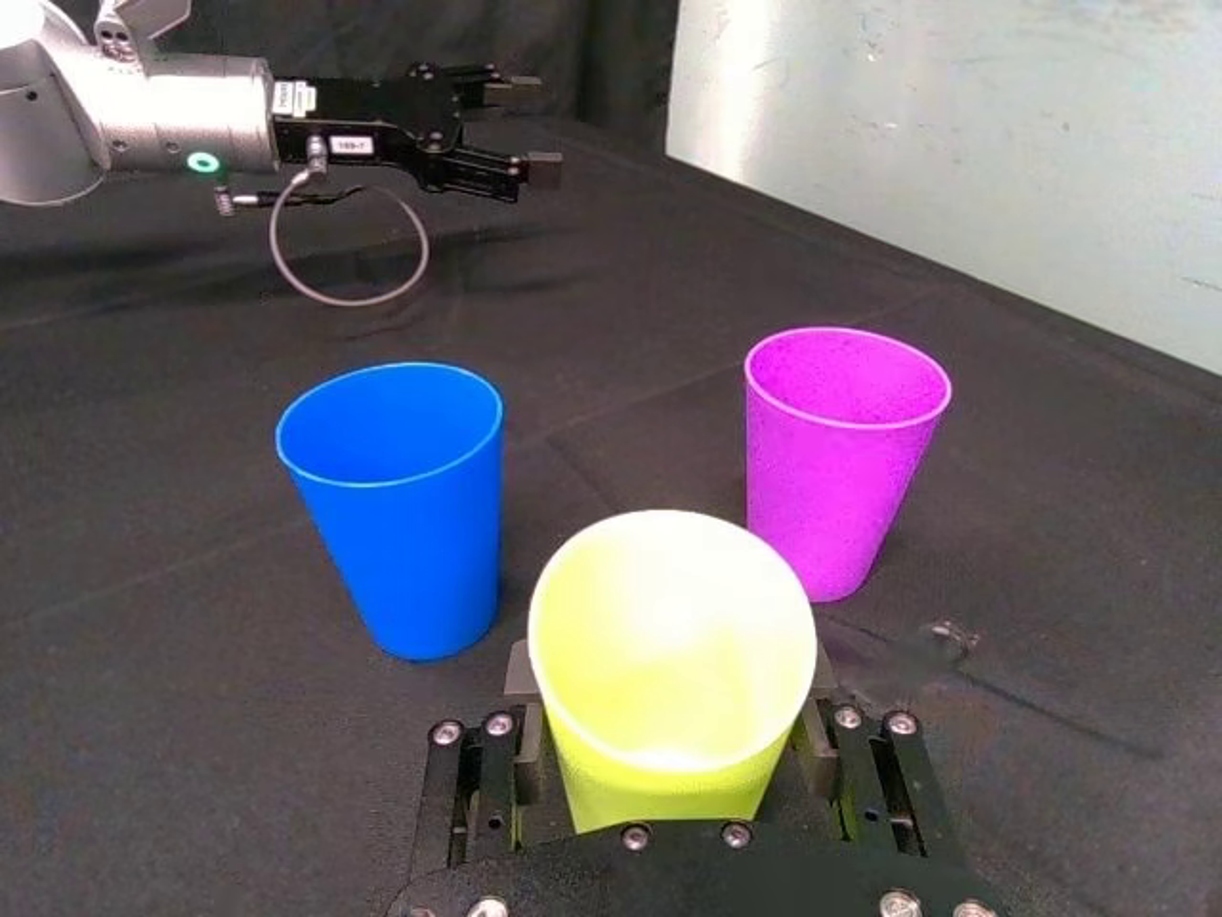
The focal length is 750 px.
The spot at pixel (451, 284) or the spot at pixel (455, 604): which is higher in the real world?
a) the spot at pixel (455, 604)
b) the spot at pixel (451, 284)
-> a
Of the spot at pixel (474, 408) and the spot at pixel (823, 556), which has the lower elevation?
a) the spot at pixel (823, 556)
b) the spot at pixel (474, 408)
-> a
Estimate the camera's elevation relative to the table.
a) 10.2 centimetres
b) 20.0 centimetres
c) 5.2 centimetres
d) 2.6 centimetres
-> b
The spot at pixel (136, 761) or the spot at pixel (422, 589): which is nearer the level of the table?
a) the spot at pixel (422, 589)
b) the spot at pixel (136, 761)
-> b
